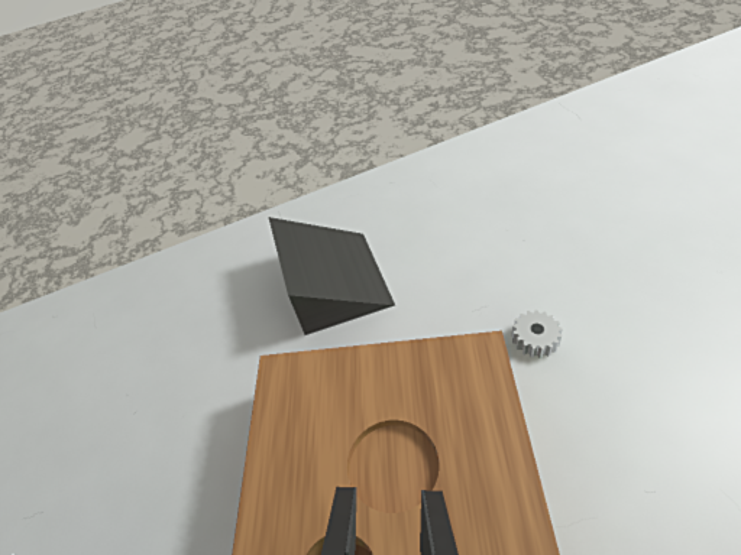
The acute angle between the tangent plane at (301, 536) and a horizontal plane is 0°.
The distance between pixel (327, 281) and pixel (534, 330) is 11.4 centimeters.
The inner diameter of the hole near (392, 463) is 3.6 centimeters.
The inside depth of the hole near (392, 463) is 0.5 centimeters.
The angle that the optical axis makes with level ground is 48°.
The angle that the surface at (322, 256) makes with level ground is 34°.
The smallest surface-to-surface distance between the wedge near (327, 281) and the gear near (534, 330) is 6.6 centimeters.
